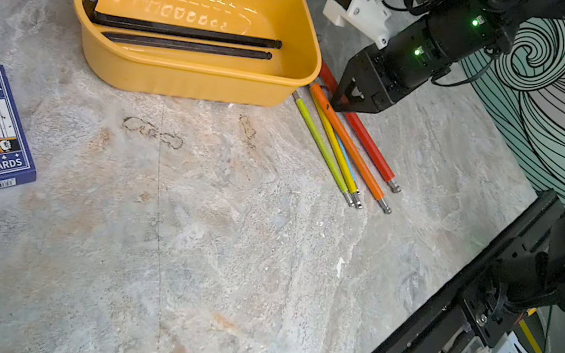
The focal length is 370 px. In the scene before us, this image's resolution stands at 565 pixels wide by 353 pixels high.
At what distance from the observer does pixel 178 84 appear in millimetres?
361

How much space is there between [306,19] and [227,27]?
0.10 meters

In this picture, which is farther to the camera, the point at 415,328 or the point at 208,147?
the point at 415,328

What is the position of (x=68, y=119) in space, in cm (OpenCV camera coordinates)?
(-18.3, -4.6, 31.9)

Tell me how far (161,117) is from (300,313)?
0.22 meters

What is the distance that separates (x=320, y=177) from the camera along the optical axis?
431 mm

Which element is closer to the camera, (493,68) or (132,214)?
(132,214)

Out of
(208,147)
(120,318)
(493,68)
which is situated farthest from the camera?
(493,68)

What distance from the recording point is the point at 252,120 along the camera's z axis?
41.5 cm

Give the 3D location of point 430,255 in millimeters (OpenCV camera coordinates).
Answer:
(187, 93, 475)

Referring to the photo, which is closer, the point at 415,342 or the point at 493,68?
the point at 415,342

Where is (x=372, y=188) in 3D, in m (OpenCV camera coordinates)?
(0.110, 0.014, 0.459)

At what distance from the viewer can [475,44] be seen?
1.203 ft

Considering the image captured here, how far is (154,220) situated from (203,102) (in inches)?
5.17

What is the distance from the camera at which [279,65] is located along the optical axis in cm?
46.8

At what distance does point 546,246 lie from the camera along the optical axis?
619 millimetres

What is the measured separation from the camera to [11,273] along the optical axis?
0.863ft

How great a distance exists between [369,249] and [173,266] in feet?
0.72

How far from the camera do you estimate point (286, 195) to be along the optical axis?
1.312ft

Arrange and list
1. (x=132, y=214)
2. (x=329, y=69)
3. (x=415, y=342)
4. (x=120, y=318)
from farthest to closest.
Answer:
(x=329, y=69) > (x=415, y=342) > (x=132, y=214) > (x=120, y=318)

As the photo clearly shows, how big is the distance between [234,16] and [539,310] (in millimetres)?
578

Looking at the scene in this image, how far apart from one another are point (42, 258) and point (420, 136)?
0.49 meters

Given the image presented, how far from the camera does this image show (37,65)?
323 millimetres
